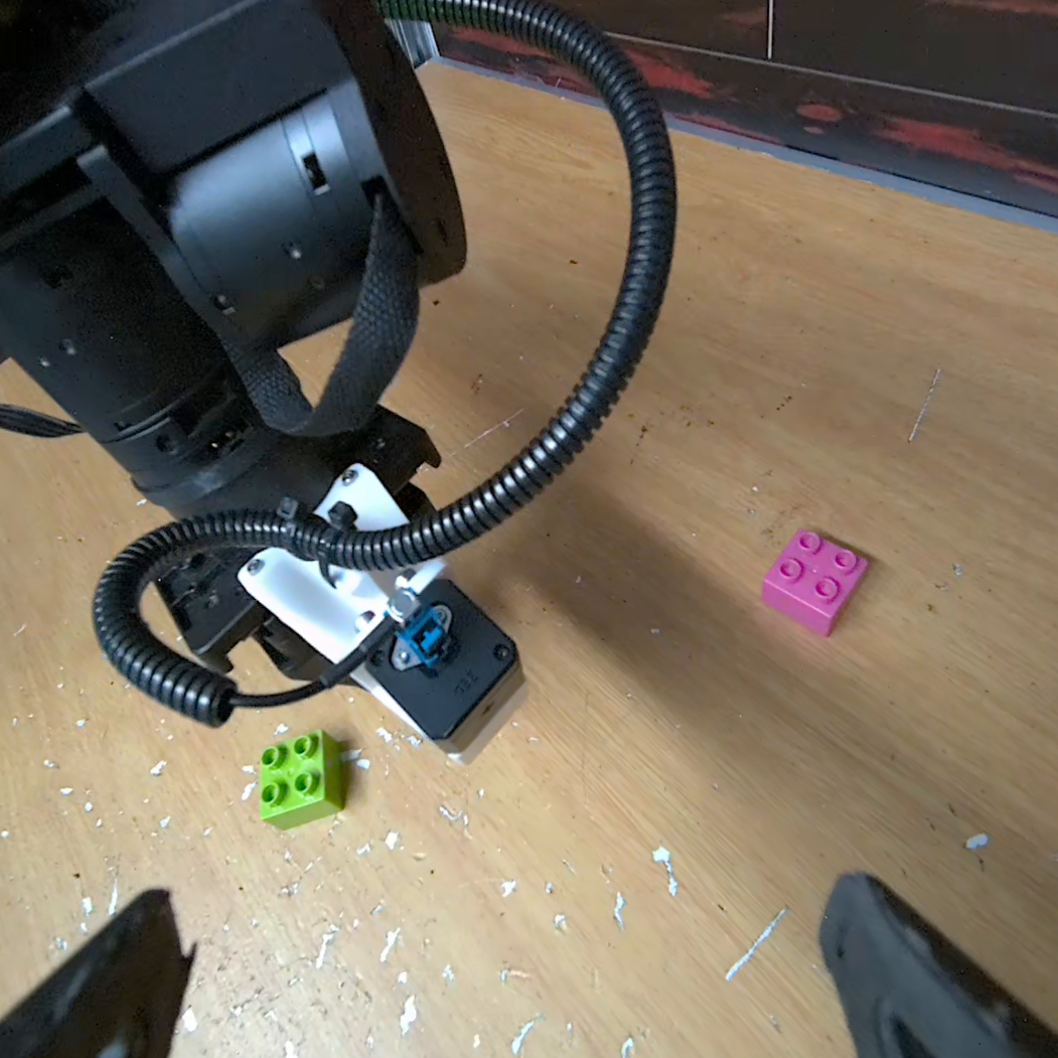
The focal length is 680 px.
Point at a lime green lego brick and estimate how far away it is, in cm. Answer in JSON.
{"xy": [302, 784], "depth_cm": 30.5}
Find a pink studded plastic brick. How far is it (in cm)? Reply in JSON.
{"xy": [812, 583], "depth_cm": 29.1}
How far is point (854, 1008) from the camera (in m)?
0.090
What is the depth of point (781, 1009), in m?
0.233
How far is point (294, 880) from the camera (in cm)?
29.9
